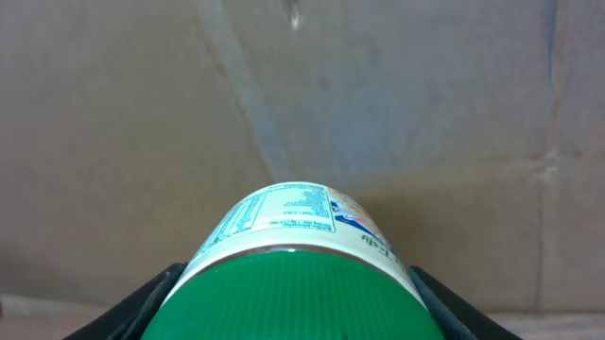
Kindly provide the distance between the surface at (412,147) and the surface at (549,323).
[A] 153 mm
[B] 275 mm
[A]
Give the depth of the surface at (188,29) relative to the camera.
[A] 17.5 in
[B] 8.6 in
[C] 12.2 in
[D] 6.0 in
[D]
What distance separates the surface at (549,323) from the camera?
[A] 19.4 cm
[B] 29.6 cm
[A]
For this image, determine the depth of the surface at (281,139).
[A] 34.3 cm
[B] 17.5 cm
[B]
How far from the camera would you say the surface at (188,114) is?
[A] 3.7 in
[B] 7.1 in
[B]
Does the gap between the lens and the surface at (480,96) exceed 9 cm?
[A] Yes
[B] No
[A]
